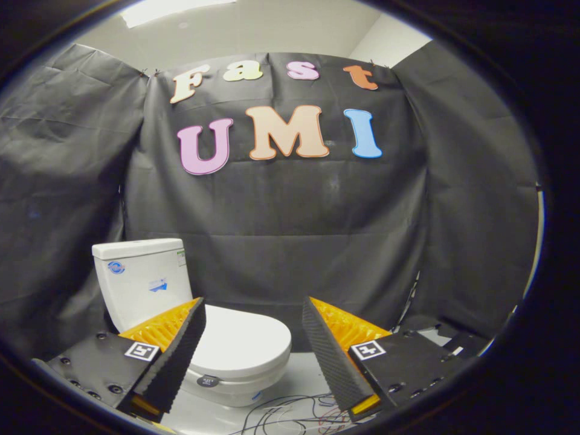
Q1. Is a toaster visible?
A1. no

